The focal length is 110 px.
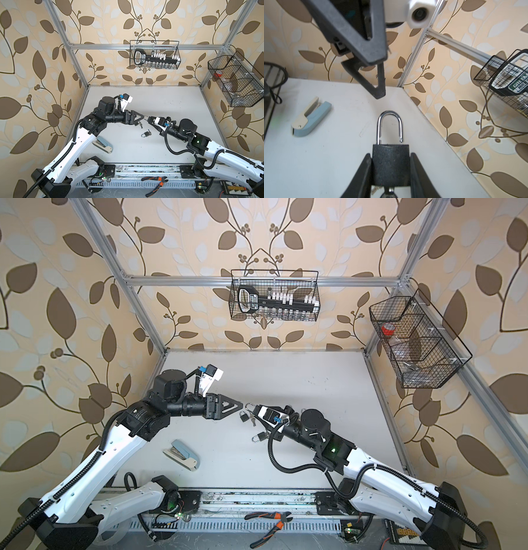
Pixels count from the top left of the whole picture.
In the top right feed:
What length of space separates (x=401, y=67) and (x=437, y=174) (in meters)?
0.674

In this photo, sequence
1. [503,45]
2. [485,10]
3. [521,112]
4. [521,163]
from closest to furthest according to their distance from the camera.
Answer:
[521,112], [521,163], [503,45], [485,10]

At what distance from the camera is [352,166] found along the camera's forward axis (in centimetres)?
33.6

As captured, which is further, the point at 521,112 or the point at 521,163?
the point at 521,163

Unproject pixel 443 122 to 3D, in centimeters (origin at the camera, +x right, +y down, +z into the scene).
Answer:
(27.8, 12.8, 67.3)

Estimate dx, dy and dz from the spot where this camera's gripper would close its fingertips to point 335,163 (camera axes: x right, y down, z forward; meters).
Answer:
(-0.175, 0.128, 0.228)

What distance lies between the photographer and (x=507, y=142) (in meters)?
0.468

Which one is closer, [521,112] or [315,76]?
[521,112]

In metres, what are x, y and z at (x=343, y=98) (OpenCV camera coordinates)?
(-0.259, -0.001, 0.531)

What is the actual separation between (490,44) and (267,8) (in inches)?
35.68

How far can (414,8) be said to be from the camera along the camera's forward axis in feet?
0.450

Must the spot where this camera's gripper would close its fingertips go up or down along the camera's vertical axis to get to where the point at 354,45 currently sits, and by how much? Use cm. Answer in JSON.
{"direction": "up", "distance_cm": 8.3}

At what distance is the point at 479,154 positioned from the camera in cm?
53.8

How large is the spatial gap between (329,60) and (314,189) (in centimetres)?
54.3

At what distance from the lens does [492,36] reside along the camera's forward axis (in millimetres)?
504

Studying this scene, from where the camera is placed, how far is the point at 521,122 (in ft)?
1.441

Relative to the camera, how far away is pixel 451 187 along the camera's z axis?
1.428 ft

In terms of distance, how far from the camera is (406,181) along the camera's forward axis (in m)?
0.088

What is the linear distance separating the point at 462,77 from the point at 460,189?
46.7 centimetres

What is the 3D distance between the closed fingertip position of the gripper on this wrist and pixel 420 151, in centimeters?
45.1

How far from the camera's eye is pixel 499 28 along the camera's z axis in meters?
0.486

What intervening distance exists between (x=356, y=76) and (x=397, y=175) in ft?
0.410

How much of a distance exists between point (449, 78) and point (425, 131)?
0.312 m

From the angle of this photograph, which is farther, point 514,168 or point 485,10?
point 485,10

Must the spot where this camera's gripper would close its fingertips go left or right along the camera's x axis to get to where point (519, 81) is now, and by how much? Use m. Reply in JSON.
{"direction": "right", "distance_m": 0.364}

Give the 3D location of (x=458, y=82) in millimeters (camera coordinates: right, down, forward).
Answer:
(333, -84, 610)

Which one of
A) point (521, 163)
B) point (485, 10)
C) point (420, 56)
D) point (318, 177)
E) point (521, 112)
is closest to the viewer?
point (318, 177)
